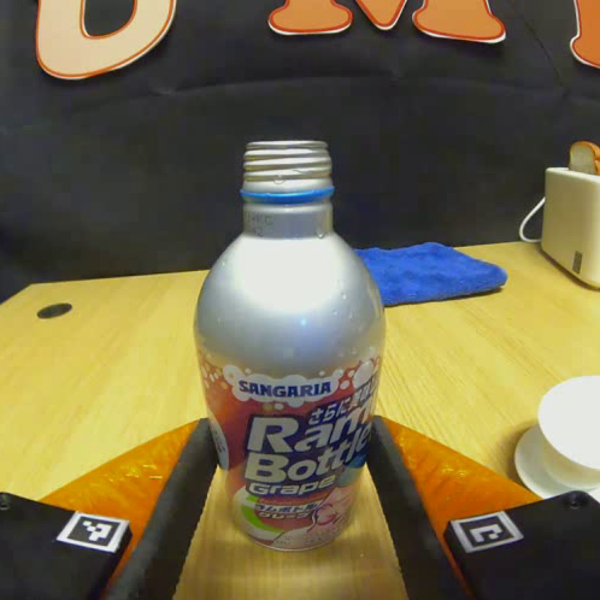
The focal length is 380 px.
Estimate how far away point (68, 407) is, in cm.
24.0
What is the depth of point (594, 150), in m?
0.363
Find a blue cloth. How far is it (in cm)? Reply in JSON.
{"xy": [424, 274], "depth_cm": 40.3}
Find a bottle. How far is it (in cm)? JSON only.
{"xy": [290, 312], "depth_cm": 9.2}
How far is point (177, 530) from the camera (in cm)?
7.9
